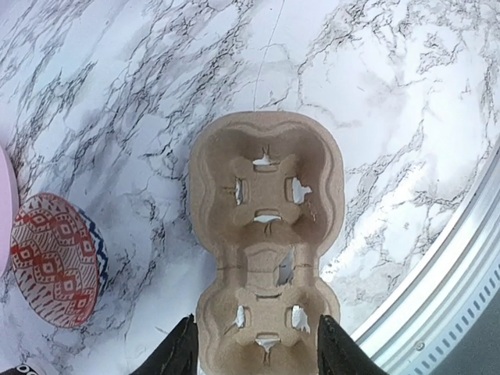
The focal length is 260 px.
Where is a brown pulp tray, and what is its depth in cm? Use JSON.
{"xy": [258, 319], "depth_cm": 21.1}
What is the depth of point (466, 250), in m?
0.206
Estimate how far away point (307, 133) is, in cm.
17.8
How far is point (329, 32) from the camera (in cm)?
21.8
